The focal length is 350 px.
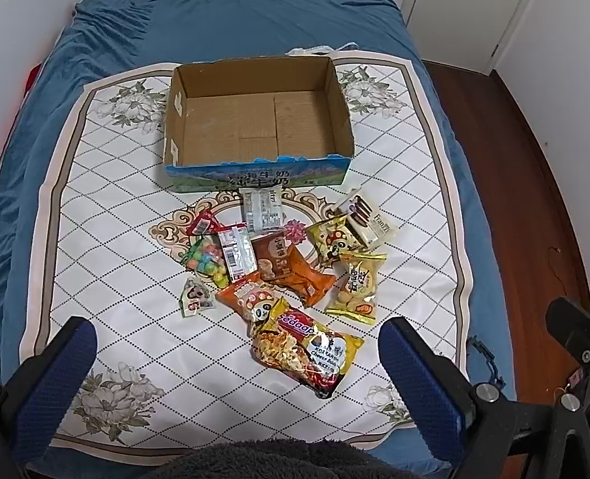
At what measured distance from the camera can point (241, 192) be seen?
2.116 feet

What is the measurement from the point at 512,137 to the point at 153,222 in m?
2.164

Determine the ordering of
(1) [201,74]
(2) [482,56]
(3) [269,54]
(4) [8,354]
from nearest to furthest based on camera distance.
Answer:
(4) [8,354] < (1) [201,74] < (3) [269,54] < (2) [482,56]

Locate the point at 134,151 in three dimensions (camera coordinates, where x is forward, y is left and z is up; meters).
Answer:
(0.637, 0.326, 0.181)

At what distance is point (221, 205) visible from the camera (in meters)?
0.643

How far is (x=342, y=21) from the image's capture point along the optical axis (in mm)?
1258

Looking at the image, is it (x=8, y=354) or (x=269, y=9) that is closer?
(x=8, y=354)

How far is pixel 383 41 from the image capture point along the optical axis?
1215 millimetres

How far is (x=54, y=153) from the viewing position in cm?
57.9

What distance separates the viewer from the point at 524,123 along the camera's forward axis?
1.883 m

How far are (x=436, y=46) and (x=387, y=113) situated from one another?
5.628ft

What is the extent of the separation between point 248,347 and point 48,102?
38.91 inches

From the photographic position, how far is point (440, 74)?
1.940 meters

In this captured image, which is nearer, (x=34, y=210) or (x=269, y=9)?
(x=34, y=210)

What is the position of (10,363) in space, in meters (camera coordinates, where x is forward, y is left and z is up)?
(0.425, 0.485, -0.238)

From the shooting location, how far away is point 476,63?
201.2cm

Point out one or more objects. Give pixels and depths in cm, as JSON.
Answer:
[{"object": "quilt", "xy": [99, 240], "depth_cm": 53.9}, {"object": "snacks", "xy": [278, 269], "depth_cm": 59.8}, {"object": "cardboard box", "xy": [259, 167], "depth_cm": 58.2}]

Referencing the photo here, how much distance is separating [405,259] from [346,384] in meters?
0.242
